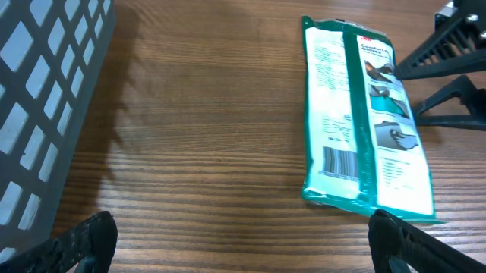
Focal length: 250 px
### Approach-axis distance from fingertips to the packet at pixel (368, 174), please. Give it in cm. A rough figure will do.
It's 13 cm.

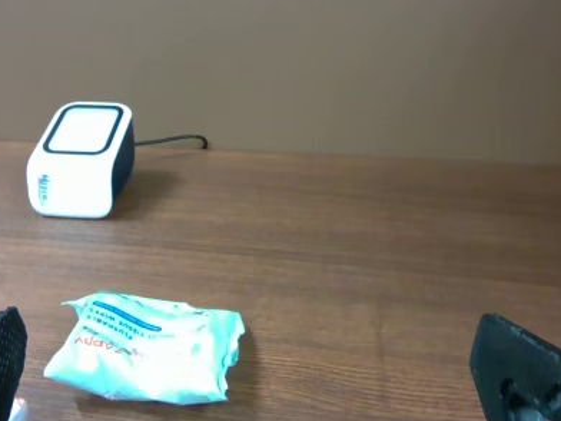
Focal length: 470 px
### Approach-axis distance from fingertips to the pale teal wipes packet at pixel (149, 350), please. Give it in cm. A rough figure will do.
It's 14 cm.

